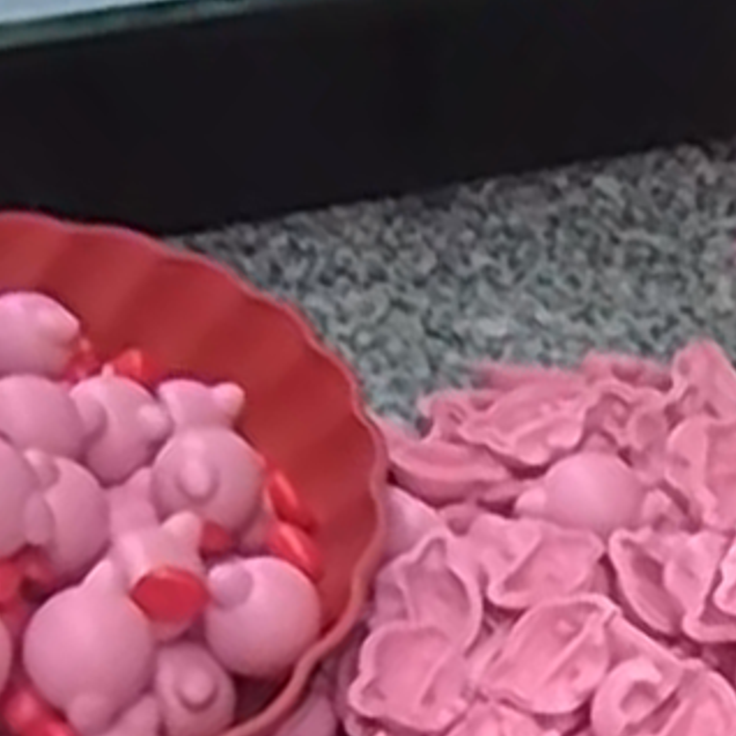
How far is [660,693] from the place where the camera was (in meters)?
0.418

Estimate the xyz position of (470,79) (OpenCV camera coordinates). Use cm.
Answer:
(3.5, -9.7, 62.5)

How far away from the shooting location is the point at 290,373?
20.27 inches

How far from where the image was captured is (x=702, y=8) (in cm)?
64.6

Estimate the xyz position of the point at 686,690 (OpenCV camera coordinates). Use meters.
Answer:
(0.075, 0.076, 0.424)

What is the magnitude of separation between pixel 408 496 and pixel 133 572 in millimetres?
98

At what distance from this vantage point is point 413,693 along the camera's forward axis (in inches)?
16.87

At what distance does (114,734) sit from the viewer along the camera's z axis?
0.406 metres

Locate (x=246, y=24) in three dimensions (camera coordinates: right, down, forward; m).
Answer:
(-0.036, -0.102, 0.555)

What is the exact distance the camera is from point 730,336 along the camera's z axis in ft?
1.953

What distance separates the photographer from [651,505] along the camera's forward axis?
48.4 centimetres

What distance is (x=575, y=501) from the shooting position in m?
0.476

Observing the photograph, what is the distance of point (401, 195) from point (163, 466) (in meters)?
0.215

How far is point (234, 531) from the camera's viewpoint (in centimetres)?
46.7

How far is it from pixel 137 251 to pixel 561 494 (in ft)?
0.498

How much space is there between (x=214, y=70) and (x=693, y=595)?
8.99 inches

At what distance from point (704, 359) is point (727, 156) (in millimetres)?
146

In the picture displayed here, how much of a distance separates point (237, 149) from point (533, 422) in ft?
0.511
